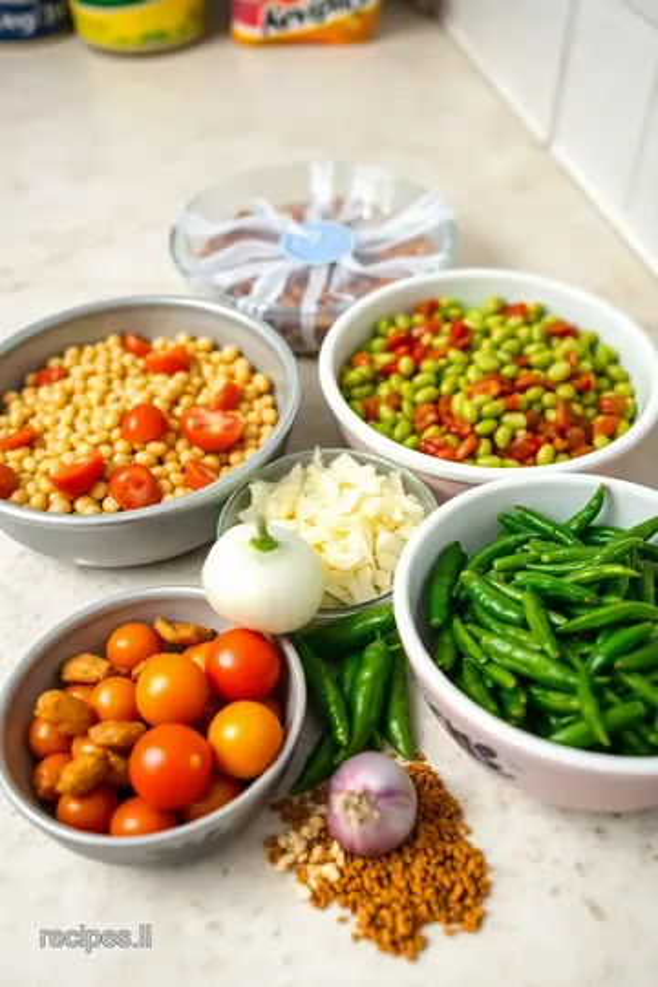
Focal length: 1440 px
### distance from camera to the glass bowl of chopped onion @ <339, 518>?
58.2 cm or so.

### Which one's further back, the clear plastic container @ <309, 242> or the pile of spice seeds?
The clear plastic container is deeper.

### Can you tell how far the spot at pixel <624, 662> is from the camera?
50.5 cm, roughly.

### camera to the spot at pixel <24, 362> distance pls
Looks like 66.7 cm.

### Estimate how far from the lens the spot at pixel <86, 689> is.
Roughly 53.0 cm from the viewpoint.

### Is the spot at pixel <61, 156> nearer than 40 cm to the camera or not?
no

